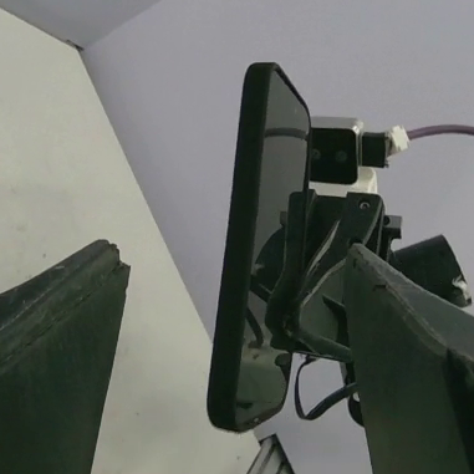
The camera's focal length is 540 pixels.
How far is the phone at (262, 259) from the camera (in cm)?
22.2
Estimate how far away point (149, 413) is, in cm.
58.0
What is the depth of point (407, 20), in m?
0.848
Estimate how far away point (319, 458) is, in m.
0.830
